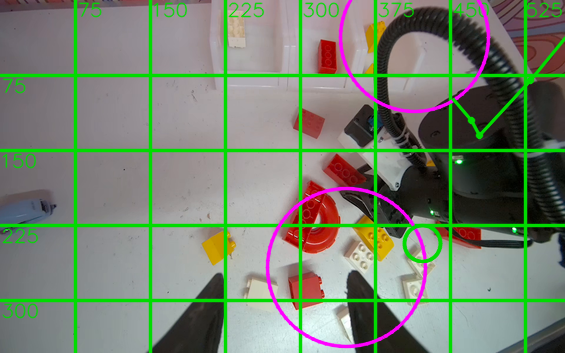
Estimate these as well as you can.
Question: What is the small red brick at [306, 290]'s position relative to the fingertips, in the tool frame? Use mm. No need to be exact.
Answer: 31mm right, 165mm down, 110mm forward

